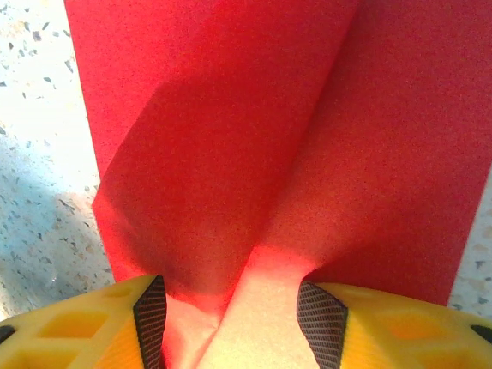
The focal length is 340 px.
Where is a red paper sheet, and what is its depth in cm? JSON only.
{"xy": [202, 83], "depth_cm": 7.3}
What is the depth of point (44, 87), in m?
0.098
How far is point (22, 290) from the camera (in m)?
0.152
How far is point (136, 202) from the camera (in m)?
0.092
